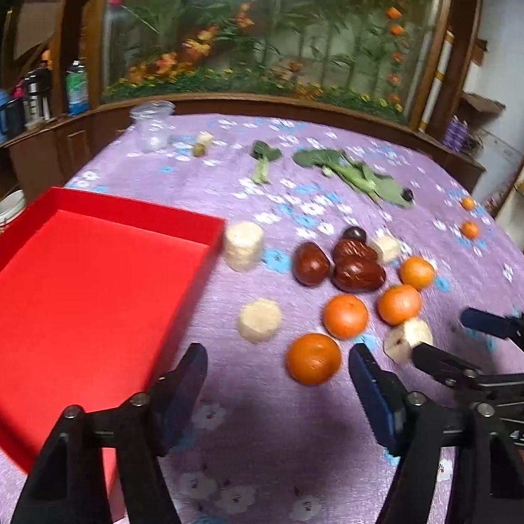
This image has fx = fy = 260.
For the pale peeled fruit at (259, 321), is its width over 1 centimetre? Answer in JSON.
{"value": true}
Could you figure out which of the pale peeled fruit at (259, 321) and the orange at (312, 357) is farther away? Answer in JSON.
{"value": "pale peeled fruit"}
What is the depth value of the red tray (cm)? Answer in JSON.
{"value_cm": 16.2}
